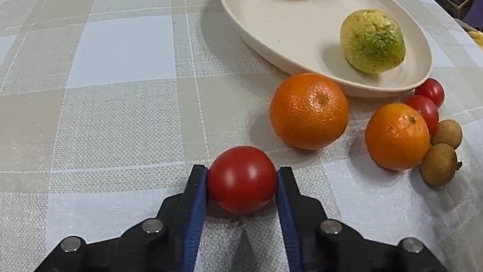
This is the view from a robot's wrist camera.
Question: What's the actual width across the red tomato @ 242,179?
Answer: About 2.8 centimeters, judging by the image.

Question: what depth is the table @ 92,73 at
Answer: I'd estimate 18.4 centimeters.

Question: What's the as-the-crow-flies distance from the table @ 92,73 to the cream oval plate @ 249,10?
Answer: Estimated: 15.1 centimeters.

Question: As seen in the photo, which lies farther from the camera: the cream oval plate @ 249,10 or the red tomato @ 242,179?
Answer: The farther one is the cream oval plate.

